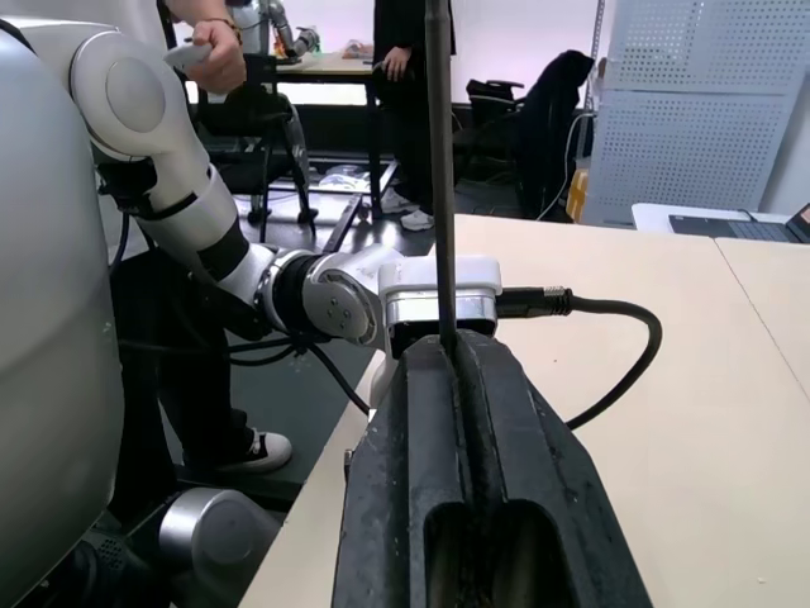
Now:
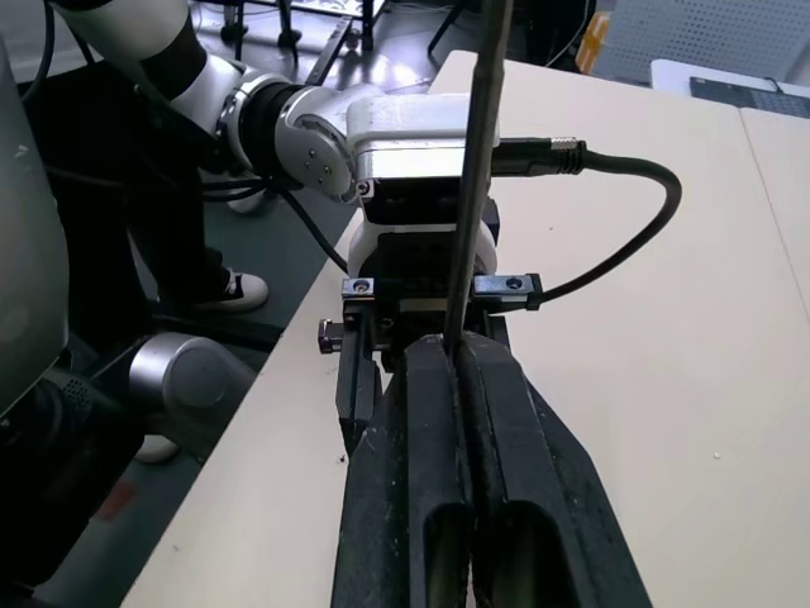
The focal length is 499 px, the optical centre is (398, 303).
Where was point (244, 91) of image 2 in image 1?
[277, 265]
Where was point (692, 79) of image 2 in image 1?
[671, 216]
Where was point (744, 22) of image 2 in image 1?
[707, 168]
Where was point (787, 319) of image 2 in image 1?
[805, 426]
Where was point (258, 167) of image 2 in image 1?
[290, 327]
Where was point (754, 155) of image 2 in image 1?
[737, 277]
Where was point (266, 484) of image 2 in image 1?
out of view
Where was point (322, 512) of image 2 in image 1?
out of view
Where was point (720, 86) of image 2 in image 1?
[698, 221]
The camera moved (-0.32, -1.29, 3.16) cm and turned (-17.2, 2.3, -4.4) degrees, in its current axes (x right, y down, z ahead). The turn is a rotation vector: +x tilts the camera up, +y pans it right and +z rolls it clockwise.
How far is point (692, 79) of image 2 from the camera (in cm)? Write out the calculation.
Match in image 1: (671, 216)
Lens distortion: small
With the camera's turn undone = (671, 216) rotated by (17.2, -2.3, 4.4) degrees = (683, 75)
Shift in x = 683 - 692 = -9 px, too small to triangulate
Depth by eye ~ 97.2 cm
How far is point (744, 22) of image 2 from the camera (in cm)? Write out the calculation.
Match in image 1: (707, 168)
Lens distortion: small
With the camera's turn undone = (707, 168) rotated by (17.2, -2.3, 4.4) degrees = (734, 21)
Shift in x = 734 - 744 = -10 px
Pixels from centre = 734 - 398 = 336 px
Depth = (focal length * move right - pixels from centre * move ahead) / shift = (499 * (-0.32) - 336 * 3.16) / (-10) = (-159.68 - 1061.76) / (-10) = -1221.44 / (-10) = 122.1 cm
